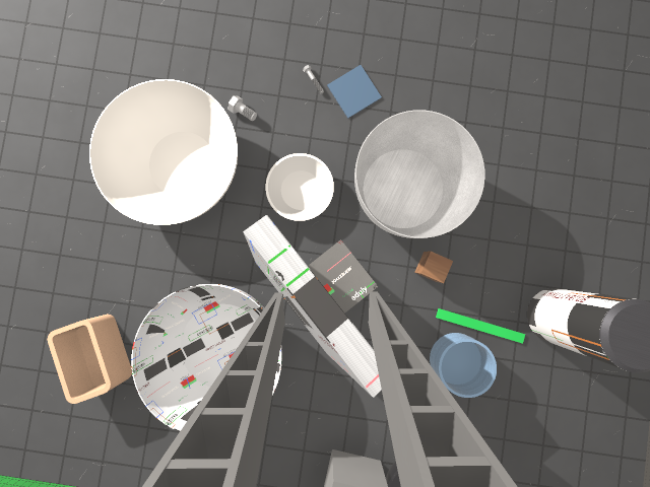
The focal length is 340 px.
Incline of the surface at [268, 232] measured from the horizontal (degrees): 11
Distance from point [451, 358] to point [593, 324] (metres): 0.155
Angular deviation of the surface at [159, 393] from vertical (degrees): 19
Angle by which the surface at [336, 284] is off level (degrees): 0
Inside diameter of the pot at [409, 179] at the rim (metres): 0.132
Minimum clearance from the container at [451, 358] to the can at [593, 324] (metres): 0.066
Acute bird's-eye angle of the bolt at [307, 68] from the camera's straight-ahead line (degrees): 33
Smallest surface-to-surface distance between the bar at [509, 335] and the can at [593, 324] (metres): 0.009
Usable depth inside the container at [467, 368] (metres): 0.032
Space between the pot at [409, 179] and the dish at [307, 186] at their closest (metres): 0.028
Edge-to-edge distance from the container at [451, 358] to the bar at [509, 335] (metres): 0.010
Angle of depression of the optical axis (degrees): 87
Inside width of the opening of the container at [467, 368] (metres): 0.060
